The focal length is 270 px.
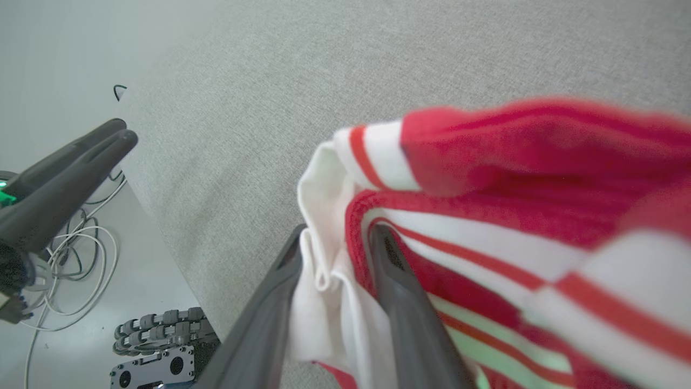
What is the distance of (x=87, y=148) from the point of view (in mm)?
142

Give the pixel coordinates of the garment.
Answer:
[513, 162]

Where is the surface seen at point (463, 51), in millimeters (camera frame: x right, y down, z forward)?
(83, -101, 183)

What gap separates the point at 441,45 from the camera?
18.9cm

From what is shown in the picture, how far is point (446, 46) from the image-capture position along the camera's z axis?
18.8 centimetres

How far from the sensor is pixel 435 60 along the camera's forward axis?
0.187 m

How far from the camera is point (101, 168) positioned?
0.138 metres

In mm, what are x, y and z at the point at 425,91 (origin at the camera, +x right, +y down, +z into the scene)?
(55, -72, 182)

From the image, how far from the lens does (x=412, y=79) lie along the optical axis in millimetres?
187

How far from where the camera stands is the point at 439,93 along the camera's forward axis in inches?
7.02

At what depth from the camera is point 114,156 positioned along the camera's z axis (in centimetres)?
14.1
